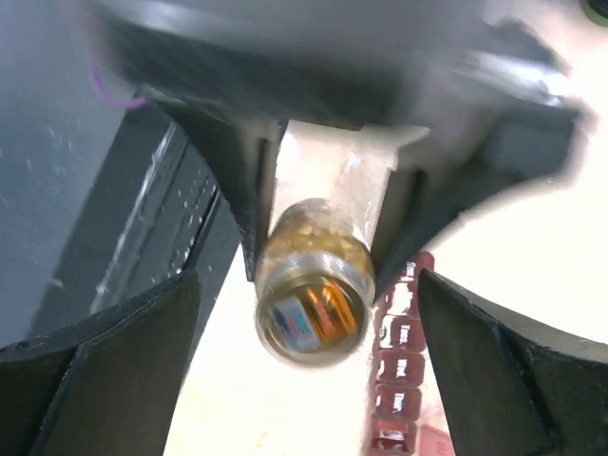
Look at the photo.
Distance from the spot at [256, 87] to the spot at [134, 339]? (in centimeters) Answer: They're about 6.8 centimeters apart.
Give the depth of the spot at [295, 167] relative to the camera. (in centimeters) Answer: About 35.3 centimeters.
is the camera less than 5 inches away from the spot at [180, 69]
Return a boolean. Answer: True
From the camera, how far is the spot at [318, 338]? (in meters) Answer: The depth is 0.127 meters.
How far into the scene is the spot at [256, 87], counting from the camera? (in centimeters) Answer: Depth: 7.6 centimeters.
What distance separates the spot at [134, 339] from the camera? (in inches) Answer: Roughly 3.7 inches.
